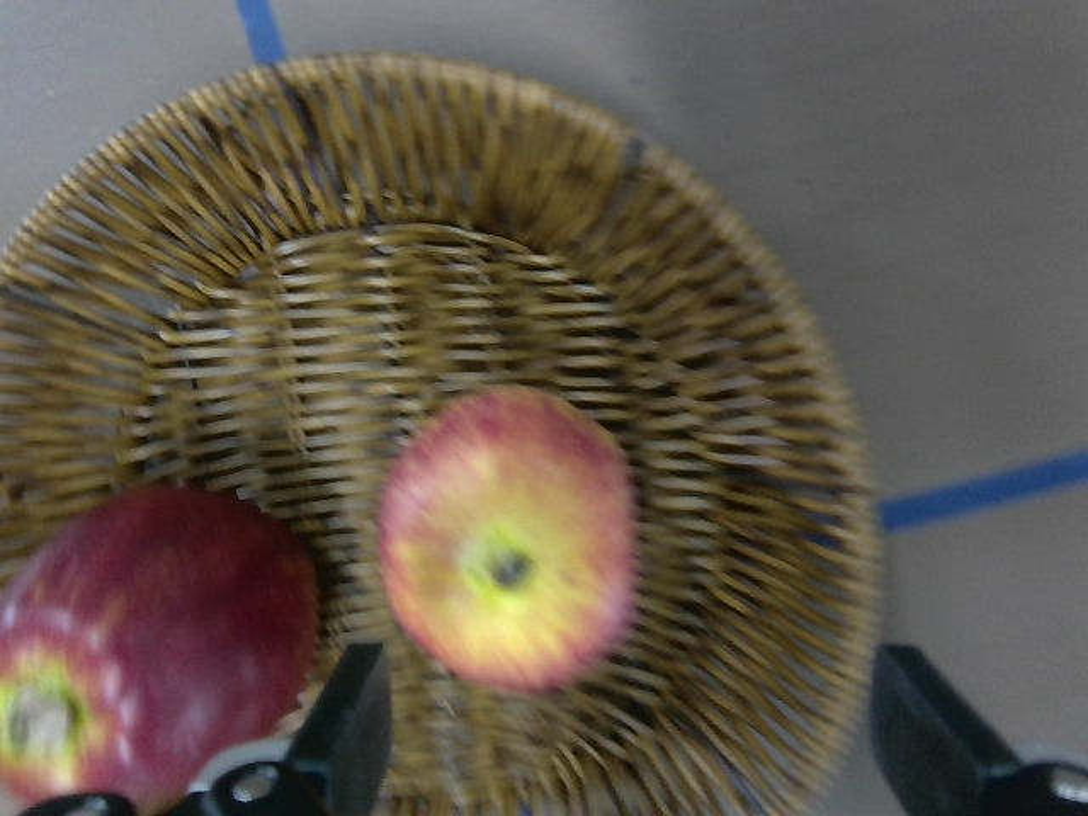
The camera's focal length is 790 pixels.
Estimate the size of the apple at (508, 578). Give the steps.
True span ≈ 7.2 cm
Endpoints: (508, 386), (508, 691)
Apparent span = 691 − 386 = 305 px
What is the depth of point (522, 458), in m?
0.173
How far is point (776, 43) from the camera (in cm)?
20.1
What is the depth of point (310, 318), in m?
0.221
